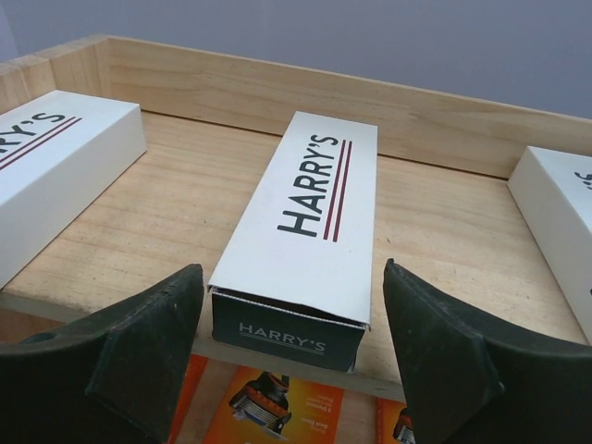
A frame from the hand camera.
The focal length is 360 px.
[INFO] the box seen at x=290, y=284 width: 2.2in.
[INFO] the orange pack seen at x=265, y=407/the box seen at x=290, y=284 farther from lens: The orange pack.
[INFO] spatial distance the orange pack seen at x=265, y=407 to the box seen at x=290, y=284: 9.2in.
